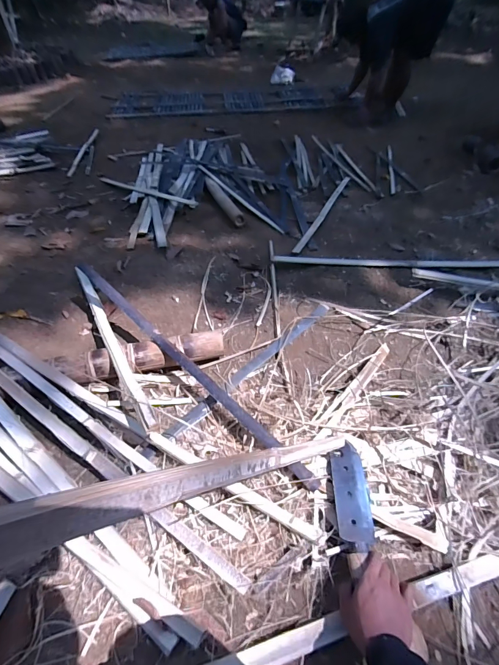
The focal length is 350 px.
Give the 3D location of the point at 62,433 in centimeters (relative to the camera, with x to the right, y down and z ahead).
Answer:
(-40.5, 21.9, 76.2)

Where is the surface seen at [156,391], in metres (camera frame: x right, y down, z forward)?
(-0.238, 0.151, 0.900)

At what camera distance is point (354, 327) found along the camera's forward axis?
3.516 ft

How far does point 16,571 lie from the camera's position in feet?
2.039

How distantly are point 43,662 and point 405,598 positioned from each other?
1.880ft

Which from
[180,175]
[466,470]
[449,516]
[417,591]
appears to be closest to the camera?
[417,591]

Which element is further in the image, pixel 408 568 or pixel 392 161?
pixel 392 161

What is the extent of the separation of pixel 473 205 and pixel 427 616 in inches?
72.91

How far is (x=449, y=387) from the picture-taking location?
33.92 inches

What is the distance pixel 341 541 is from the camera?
0.641 meters

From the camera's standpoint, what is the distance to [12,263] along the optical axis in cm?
141.0

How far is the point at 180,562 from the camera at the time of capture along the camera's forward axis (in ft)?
2.097

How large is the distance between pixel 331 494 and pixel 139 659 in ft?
1.343

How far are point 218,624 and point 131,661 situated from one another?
0.456 feet

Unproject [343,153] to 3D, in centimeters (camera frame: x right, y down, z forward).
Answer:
(64.8, -123.9, 243.5)

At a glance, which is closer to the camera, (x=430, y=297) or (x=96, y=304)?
(x=96, y=304)

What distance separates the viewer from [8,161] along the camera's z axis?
86.91 inches

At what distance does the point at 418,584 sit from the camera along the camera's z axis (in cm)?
59.9

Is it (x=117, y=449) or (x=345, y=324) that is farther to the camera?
(x=345, y=324)

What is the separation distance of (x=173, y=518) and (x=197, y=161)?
204.3 centimetres

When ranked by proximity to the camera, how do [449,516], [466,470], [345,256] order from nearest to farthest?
[449,516] → [466,470] → [345,256]

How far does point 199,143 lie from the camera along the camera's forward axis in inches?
93.35

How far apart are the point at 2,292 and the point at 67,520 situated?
1342mm
